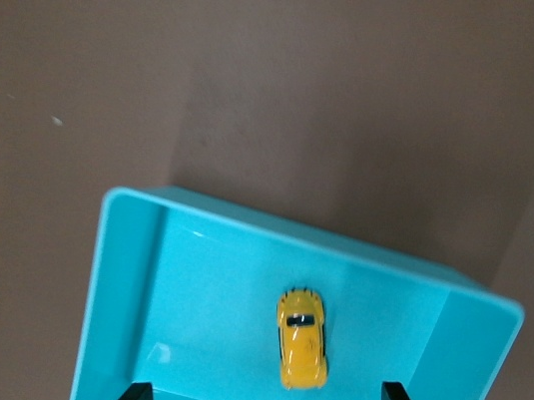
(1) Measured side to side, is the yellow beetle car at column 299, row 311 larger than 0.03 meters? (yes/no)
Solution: Yes
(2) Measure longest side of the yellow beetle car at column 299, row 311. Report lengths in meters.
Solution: 0.095 meters
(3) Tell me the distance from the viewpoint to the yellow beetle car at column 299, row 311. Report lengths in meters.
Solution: 0.356 meters
